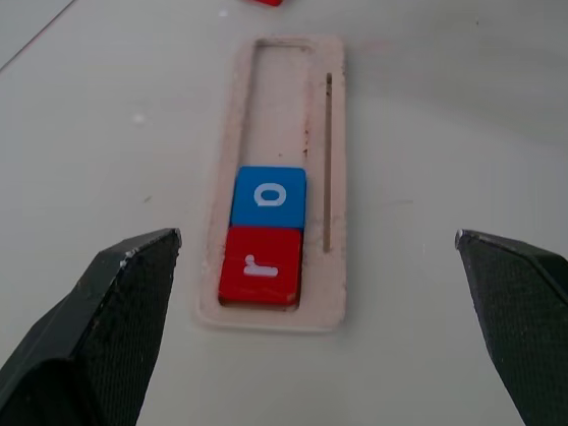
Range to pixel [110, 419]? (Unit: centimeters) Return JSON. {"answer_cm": 6.4}
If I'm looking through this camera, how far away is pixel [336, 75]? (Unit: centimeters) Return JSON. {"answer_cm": 21.7}
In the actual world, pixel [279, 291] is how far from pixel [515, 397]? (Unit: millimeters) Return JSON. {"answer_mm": 91}
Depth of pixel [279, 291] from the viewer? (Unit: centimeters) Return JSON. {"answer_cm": 15.6}
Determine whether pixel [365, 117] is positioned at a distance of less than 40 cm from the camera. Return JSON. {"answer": true}
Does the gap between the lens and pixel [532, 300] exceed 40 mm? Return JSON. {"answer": true}
